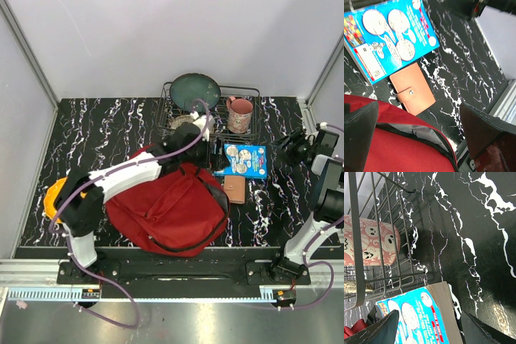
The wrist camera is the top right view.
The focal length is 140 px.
Tell me the distance from the viewpoint to the blue book seen at (385, 36).
[1] 12.6cm
[2] 27.5cm
=> [2] 27.5cm
How far from the camera would you say the brown wallet seen at (412, 93) is?
[1] 45.8cm
[2] 30.4cm
=> [2] 30.4cm
Roughly how far is the brown wallet seen at (412, 93) from the blue book seen at (385, 36) in the actual scene?
[1] 24.1cm
[2] 13.0cm
=> [2] 13.0cm
